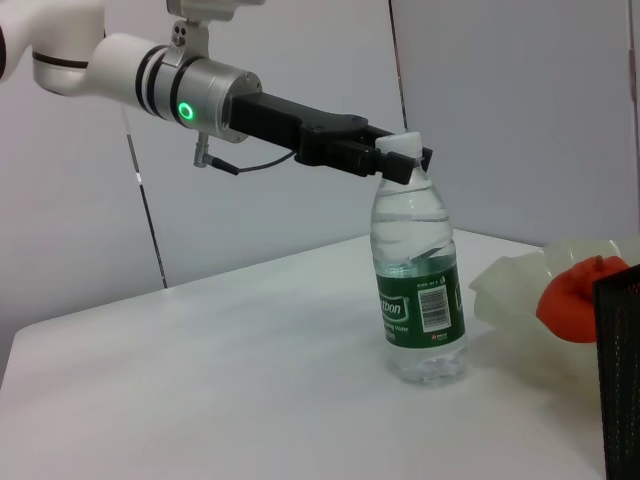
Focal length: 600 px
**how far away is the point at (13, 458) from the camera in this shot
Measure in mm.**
roughly 442mm

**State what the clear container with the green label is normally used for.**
It is normally used for holding drinking water.

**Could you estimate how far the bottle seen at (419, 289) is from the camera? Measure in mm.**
roughly 419mm

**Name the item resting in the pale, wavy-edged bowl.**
A red, rounded fruit or vegetable-like object

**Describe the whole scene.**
A white robot arm with a black gripper reaches in from the upper left and holds the cap end of a clear plastic bottle with a green label above a white table. To the right is a pale, wavy-edged bowl with a red, rounded object in it, partly hidden by a black textured object at the edge of the view. Plain, light-coloured panels stand behind the table.

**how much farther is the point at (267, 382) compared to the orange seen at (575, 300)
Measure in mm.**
roughly 65mm

